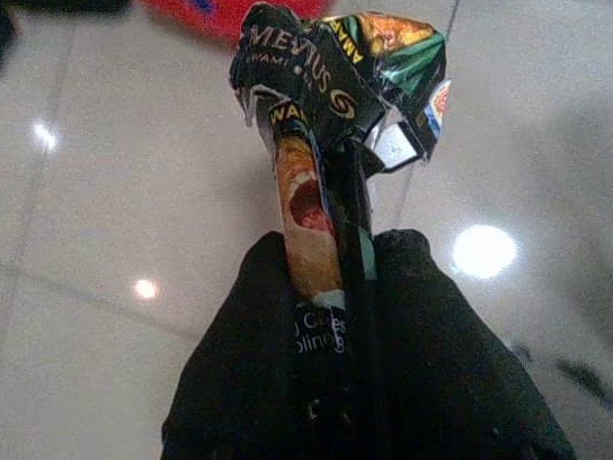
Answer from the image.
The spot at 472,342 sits 0.064 meters from the camera.
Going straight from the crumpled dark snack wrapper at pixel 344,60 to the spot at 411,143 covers 0.033 meters.
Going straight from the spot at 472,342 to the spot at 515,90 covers 0.596 meters.
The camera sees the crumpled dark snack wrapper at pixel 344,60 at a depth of 0.106 meters.
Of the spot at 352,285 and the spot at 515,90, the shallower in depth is the spot at 352,285.
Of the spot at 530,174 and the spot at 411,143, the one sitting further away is the spot at 530,174.
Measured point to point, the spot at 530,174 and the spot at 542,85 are 0.111 meters apart.
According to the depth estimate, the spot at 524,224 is 0.582 meters from the camera.
